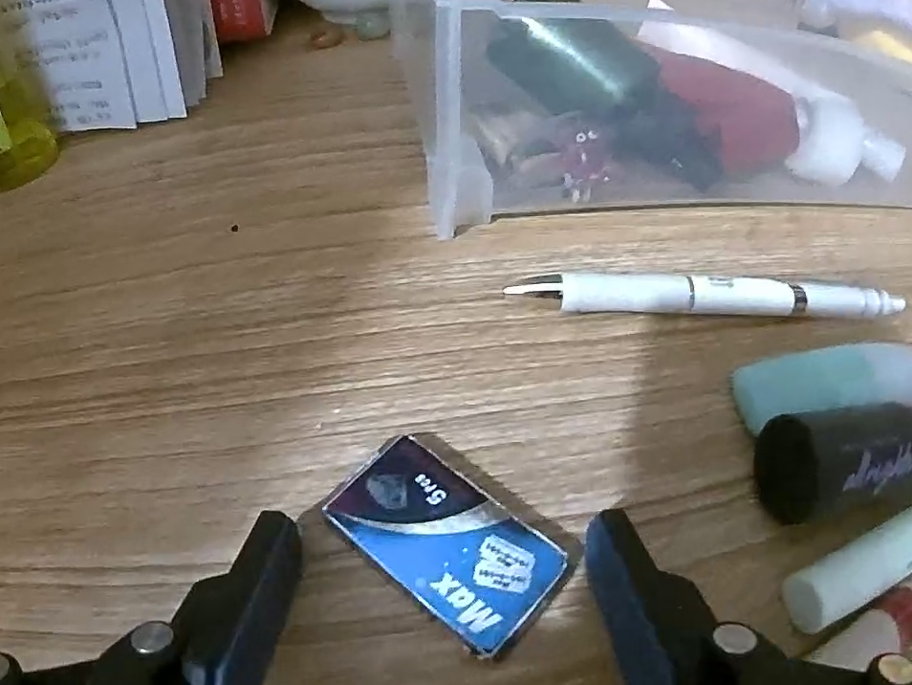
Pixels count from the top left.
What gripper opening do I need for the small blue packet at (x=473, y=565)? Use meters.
0.027 m
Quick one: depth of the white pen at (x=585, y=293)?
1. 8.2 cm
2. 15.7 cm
2.
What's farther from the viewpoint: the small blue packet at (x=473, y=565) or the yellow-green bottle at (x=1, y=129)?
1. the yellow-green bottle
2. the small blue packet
1.
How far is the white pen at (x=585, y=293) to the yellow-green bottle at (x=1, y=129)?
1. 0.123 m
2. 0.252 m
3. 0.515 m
2.
